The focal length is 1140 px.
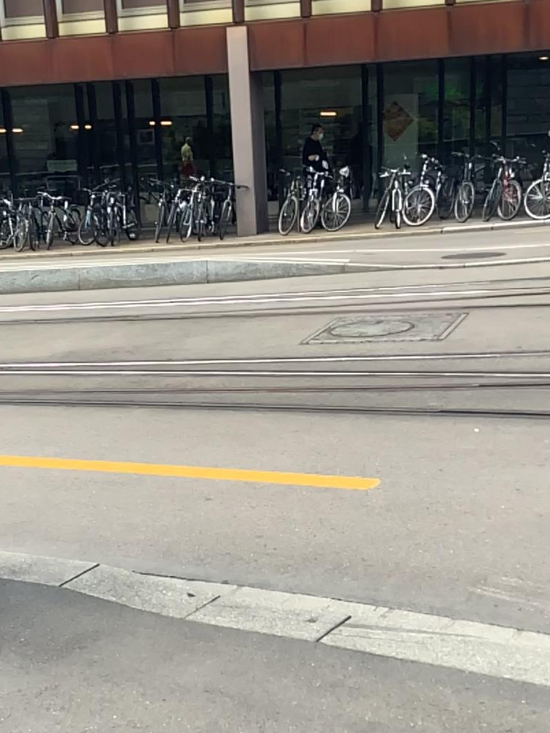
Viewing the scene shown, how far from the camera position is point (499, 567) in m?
3.91

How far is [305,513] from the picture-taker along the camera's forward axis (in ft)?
15.2

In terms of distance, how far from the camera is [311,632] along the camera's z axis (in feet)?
11.2

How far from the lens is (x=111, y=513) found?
4.86 m

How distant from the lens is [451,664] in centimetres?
314

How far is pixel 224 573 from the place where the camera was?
400cm
